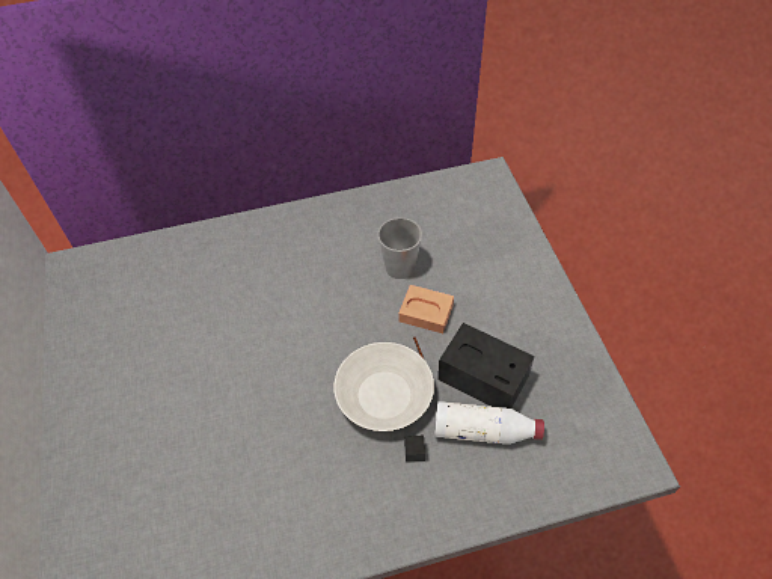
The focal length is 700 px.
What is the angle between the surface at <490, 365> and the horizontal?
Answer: approximately 1 degree
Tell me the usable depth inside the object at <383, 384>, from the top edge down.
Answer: approximately 33 millimeters
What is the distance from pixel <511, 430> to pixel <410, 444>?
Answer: approximately 149 millimeters
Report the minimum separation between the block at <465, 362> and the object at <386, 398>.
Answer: approximately 14 millimeters
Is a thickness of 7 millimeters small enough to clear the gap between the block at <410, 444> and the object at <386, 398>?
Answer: yes
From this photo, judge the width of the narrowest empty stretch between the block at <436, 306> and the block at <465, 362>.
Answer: approximately 34 millimeters
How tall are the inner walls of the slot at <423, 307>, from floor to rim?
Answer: approximately 9 millimeters
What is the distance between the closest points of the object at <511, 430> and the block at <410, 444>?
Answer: approximately 17 millimeters
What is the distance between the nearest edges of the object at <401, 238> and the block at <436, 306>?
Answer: approximately 30 millimeters
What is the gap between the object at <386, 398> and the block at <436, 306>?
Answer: approximately 67 millimeters
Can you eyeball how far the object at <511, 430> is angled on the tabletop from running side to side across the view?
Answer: approximately 7 degrees
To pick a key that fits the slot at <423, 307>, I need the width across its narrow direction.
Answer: approximately 31 millimeters
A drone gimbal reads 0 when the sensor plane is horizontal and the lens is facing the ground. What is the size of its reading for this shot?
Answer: approximately 36 degrees
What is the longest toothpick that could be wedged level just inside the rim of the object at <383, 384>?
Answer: approximately 149 millimeters
